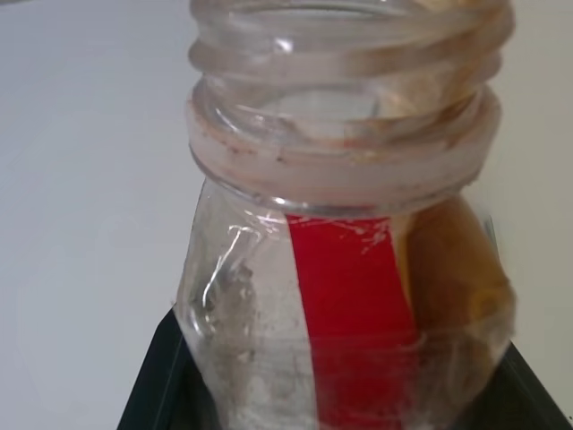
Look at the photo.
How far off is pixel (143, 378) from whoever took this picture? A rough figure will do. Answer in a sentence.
From where the picture was taken, pixel (143, 378) is about 6 centimetres away.

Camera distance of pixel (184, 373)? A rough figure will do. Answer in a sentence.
Along the camera's viewing axis, pixel (184, 373) is 6 centimetres out.

